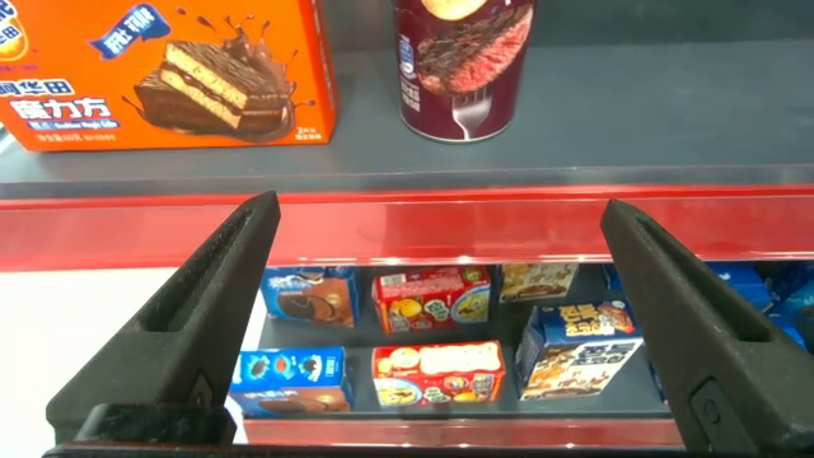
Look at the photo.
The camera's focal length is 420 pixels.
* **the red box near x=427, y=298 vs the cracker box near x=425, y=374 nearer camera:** the cracker box
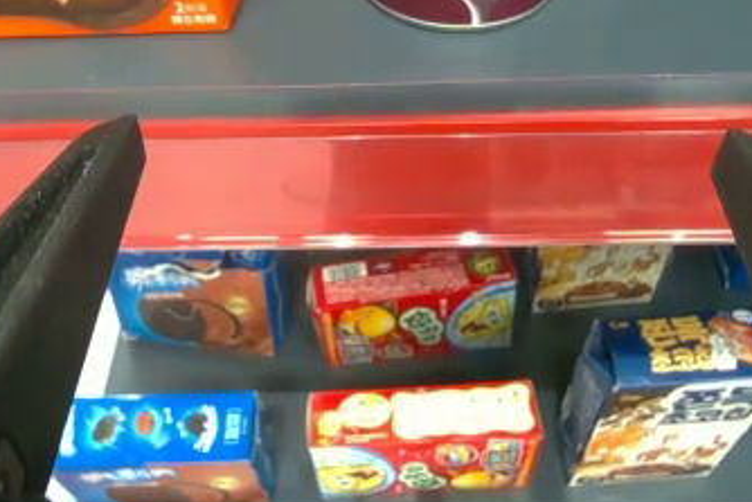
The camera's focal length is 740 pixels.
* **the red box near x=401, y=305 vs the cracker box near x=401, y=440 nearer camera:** the cracker box
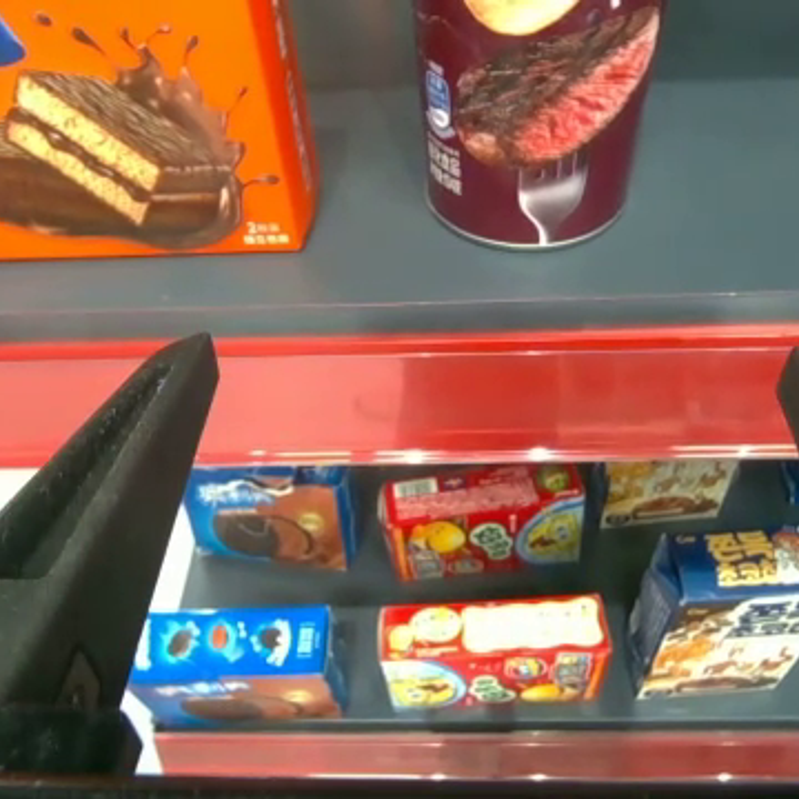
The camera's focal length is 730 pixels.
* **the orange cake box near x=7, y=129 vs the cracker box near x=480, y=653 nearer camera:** the orange cake box
